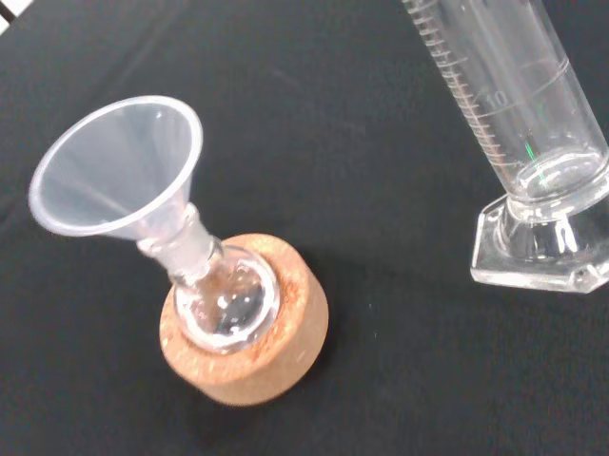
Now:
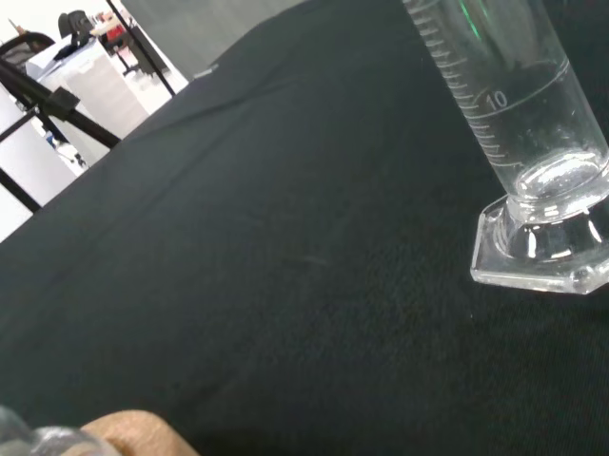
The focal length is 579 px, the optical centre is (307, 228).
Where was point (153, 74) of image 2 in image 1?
out of view
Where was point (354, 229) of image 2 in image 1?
[387, 103]
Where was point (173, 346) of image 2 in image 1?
[245, 182]
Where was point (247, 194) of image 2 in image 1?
[278, 46]
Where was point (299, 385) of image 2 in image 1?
[358, 222]
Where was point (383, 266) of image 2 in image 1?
[414, 140]
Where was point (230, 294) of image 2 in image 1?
[285, 144]
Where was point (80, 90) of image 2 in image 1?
out of view
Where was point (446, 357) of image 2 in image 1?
[463, 213]
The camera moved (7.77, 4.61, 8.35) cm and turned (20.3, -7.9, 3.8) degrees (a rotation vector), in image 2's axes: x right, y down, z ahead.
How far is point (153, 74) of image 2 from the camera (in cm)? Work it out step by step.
Match in image 1: out of view, so can't triangulate
Estimated depth: about 488.3 cm
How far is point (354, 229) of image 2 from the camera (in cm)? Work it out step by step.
Match in image 1: (387, 103)
Lens distortion: small
Corrected for the turn = (387, 103) rotated by (-20.3, 7.9, -3.8) degrees = (468, 302)
Parallax in x = 468 - 354 = 114 px
Pixels from centre = 468 - 307 = 161 px
Depth = (focal length * move right - pixels from centre * move ahead) / parallax = (579 * 7.77 - 161 * 8.35) / 114 = (4498.83 - 1344.35) / 114 = 3154.48 / 114 = 27.7 cm
